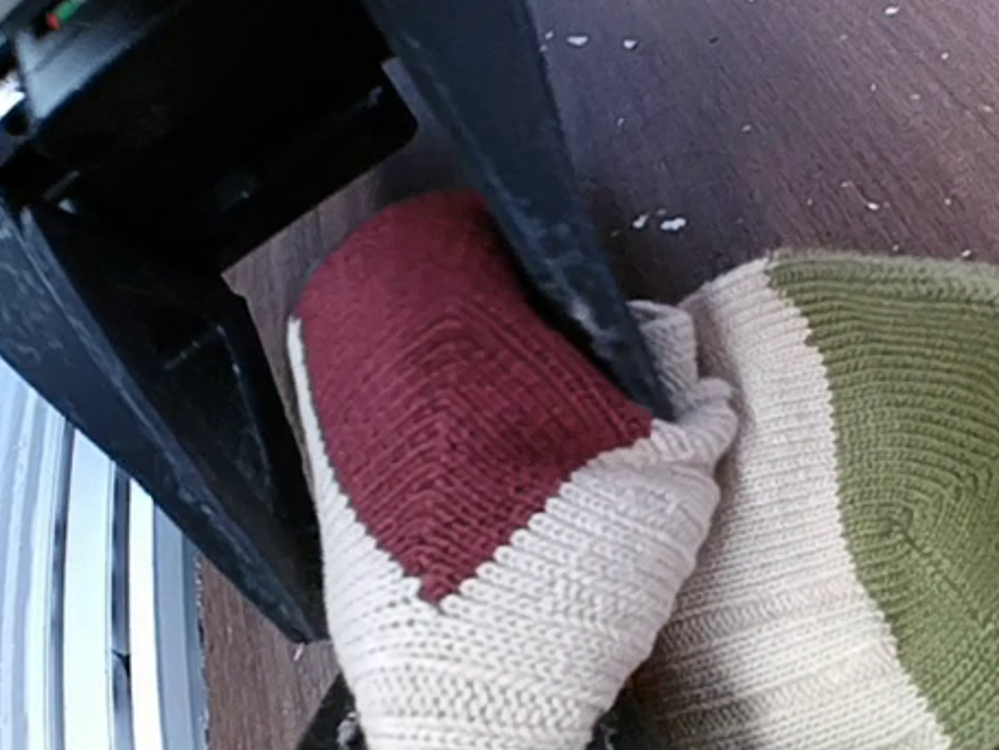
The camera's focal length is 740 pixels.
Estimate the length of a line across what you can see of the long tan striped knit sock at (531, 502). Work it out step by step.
Physical size ≈ 4.6 cm
Opposite edges: (322, 532), (711, 477)
Size in pixels = √((711 − 322)² + (532 − 477)²) = 393 px
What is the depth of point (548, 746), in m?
0.062
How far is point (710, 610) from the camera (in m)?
0.086
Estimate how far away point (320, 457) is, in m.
0.086
